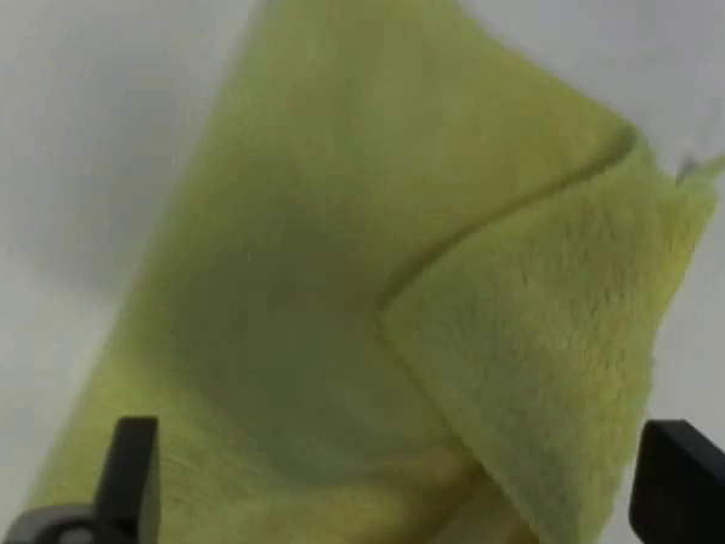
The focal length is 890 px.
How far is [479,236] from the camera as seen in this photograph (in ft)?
0.727

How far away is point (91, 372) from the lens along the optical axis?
0.203 meters

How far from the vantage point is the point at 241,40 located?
20.5cm

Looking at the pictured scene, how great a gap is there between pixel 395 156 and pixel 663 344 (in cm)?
9.2

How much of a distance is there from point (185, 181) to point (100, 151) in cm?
2.0

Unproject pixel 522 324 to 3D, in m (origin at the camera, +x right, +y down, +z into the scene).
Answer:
(0.038, 0.013, 0.224)

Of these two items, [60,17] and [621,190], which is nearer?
[60,17]

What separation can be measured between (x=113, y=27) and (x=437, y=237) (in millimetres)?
90

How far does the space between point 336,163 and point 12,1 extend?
0.080 meters

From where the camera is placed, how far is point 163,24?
200mm

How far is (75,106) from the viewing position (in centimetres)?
19.5

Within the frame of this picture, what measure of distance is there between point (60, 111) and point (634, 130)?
0.140m

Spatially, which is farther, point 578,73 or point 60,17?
point 578,73

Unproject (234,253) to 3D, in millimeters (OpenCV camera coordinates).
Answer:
(-30, -4, 208)

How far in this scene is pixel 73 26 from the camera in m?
0.193

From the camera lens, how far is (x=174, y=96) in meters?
0.202

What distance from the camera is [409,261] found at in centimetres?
22.0

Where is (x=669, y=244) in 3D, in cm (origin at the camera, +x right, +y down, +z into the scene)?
(7.6, -0.6, 23.9)

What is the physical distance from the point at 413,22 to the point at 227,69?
4.5 cm

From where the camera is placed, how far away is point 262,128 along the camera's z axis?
8.13 inches
